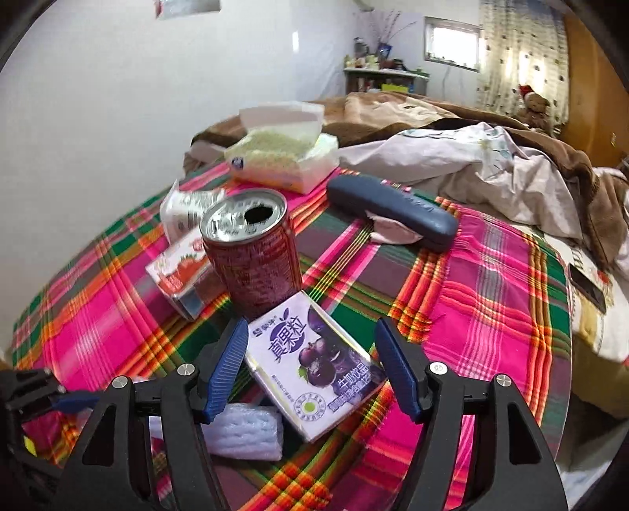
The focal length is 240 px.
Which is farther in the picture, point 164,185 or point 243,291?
point 164,185

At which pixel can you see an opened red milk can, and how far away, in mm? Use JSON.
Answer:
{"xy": [252, 252], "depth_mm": 109}

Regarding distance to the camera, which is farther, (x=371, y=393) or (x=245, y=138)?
(x=245, y=138)

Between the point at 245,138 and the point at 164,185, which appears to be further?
the point at 164,185

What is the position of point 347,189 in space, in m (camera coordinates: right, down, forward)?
(0.040, -0.075, 0.242)

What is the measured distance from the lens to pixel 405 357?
79 millimetres

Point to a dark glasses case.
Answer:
(393,212)

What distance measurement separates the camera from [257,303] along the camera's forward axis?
0.432ft

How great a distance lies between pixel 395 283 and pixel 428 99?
60.26 inches

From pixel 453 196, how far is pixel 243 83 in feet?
4.572

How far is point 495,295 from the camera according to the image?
0.528 ft

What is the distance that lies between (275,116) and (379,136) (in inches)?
9.27

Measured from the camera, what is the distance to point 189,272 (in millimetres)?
161

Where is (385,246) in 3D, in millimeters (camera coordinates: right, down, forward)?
(70, -14, 213)

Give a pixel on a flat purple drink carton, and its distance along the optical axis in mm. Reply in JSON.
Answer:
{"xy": [315, 370], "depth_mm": 106}

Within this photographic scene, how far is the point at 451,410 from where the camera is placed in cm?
5.1

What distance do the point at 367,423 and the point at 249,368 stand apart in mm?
74

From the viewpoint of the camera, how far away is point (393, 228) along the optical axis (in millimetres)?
212

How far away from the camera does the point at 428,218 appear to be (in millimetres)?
199

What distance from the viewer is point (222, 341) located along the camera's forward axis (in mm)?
92
